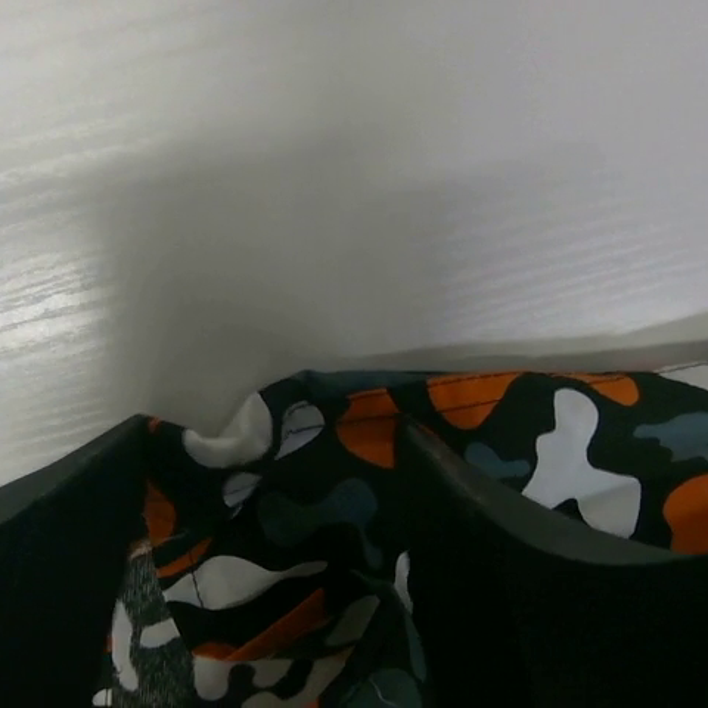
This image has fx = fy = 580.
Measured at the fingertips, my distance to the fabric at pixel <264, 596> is 0.04 metres.
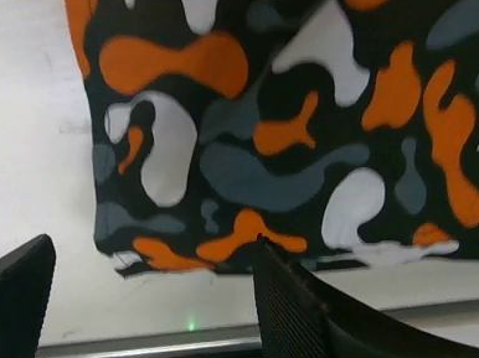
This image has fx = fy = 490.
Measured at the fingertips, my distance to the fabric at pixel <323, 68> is 0.10 metres.
